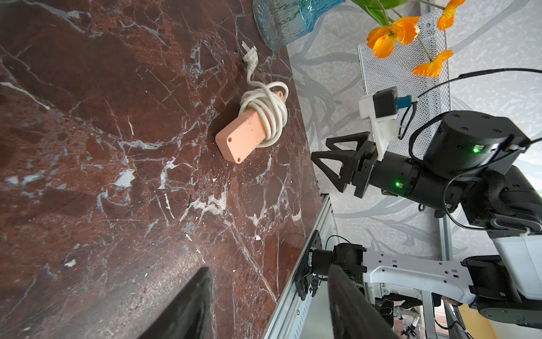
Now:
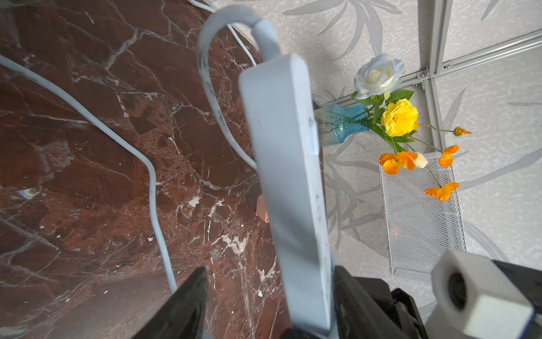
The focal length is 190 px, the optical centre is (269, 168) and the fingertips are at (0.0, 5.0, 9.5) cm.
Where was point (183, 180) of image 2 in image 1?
[86, 153]
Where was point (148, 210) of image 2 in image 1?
[35, 229]
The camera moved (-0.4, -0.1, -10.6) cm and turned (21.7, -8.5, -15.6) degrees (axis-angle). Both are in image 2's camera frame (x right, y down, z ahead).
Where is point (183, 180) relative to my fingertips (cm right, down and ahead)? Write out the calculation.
Match in image 1: (86, 153)
Lens distortion: small
Without the rotation = (86, 153) rotated by (-21.7, 8.5, 15.6) degrees = (134, 183)
Disparity in x = 134 − 183 = -49 px
Pixels from centre = 134 − 269 = -135 px
Depth = (focal length × move right − pixels from centre × move ahead) / disparity = (190 × (-0.4) − (-135) × (-10.6)) / (-49) = (-76 − 1431) / (-49) = -1507 / (-49) = 30.8 cm
Right of the camera ≈ -14.0 cm
Down from the camera ≈ 1.8 cm
From the fingertips = (right, down, depth) − fingertips = (-14.0, 1.8, 30.8) − (0.0, 5.0, 9.5) = (-14.0, -3.2, 21.3) cm
Between the fingers? no
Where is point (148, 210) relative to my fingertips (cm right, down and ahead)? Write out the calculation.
Match in image 1: (35, 229)
Lens distortion: small
Without the rotation = (35, 229) rotated by (-21.7, 8.5, 15.6) degrees = (56, 237)
Disparity in x = 56 − 148 = -92 px
Pixels from centre = 56 − 269 = -213 px
Depth = (focal length × move right − pixels from centre × move ahead) / disparity = (190 × (-0.4) − (-213) × (-10.6)) / (-92) = (-76 − 2257.8) / (-92) = -2333.8 / (-92) = 25.4 cm
Right of the camera ≈ -16.3 cm
Down from the camera ≈ 5.2 cm
From the fingertips = (right, down, depth) − fingertips = (-16.3, 5.2, 25.4) − (0.0, 5.0, 9.5) = (-16.3, 0.2, 15.9) cm
Between the fingers? no
